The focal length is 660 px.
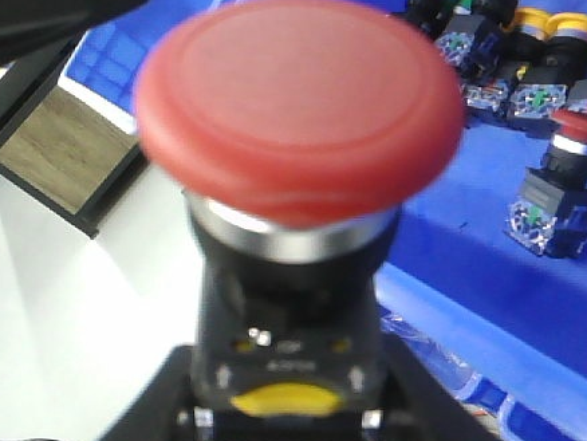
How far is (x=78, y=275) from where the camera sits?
2710mm

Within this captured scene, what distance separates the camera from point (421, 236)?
0.475 metres

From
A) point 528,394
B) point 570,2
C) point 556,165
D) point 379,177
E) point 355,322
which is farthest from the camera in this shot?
point 570,2

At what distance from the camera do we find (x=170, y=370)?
101mm

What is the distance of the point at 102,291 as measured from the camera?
249.1 centimetres

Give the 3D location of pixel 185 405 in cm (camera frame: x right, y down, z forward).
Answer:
(-1.6, 2.8, 10.0)

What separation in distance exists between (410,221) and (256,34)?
418mm

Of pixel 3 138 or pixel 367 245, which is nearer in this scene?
pixel 367 245

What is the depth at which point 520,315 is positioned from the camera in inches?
15.40

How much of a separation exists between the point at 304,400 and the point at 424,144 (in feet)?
0.141

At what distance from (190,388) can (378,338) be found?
0.030 meters

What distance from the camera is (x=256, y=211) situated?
7.3 centimetres

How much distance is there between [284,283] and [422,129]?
0.086ft

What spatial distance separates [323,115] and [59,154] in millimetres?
2749

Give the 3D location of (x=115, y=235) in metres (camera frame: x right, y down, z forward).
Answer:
(-0.732, 0.061, 2.702)

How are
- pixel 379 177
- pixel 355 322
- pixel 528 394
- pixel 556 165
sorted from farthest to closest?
pixel 556 165 → pixel 528 394 → pixel 355 322 → pixel 379 177

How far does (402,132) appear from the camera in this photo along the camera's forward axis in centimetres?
7.4

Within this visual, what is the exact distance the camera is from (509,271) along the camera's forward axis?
410 mm

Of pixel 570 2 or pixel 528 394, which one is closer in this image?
pixel 528 394

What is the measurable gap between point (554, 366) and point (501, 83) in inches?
11.87

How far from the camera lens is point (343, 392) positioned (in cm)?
9.6

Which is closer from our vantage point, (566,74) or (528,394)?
(528,394)

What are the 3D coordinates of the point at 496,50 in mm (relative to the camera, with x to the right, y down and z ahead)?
(137, -115, 451)
